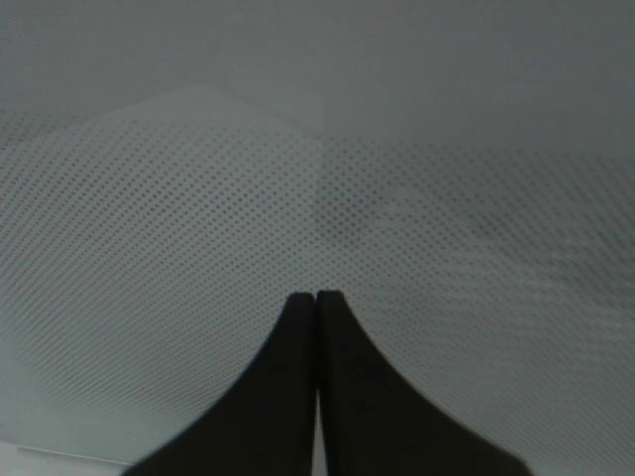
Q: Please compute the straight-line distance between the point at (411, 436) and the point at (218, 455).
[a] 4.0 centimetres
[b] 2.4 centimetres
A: b
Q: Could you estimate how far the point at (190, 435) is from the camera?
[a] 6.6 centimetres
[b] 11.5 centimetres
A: a
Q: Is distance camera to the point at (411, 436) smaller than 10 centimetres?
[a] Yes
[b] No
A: a
